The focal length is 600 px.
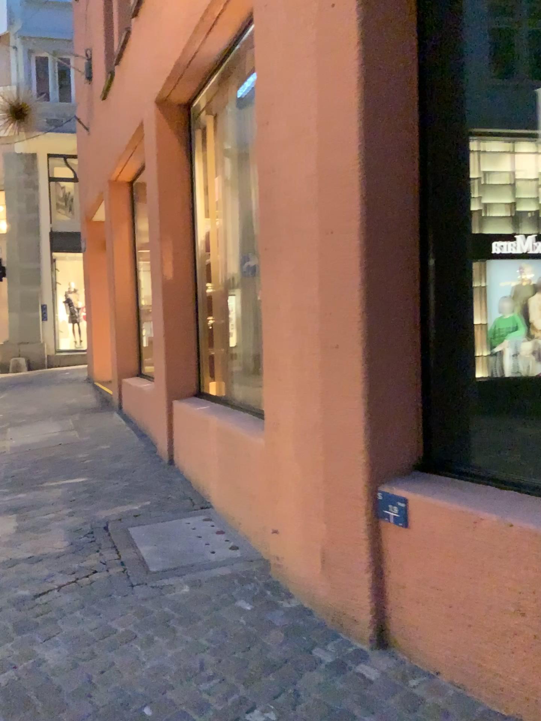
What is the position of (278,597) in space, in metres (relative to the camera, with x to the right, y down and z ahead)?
(0.05, 1.15, 2.81)

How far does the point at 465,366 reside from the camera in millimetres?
2324

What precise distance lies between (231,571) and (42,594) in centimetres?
94

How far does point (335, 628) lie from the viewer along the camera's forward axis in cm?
249

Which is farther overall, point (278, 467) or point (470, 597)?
point (278, 467)

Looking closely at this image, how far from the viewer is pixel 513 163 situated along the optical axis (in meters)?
2.12

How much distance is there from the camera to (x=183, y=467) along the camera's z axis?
488 cm

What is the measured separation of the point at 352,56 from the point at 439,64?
35 centimetres

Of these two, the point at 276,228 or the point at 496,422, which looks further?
the point at 276,228

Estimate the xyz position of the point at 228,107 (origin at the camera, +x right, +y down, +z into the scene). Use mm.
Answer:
(-326, -1952, 4746)

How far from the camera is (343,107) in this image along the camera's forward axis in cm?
229

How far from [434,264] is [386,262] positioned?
0.21 m

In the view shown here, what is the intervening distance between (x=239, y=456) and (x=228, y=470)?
0.27 meters

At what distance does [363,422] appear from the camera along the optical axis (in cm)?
231

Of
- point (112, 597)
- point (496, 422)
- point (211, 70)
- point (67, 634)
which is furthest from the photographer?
point (211, 70)

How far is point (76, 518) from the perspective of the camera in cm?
398

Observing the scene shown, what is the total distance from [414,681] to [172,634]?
1013mm

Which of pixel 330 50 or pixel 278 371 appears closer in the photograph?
pixel 330 50

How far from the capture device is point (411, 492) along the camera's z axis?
2.20 meters

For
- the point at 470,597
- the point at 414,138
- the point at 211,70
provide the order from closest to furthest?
the point at 470,597 < the point at 414,138 < the point at 211,70

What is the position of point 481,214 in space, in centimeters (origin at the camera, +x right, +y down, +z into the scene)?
(79, -51, 221)

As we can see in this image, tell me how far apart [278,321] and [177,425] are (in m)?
2.41

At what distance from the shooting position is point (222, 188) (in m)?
4.93
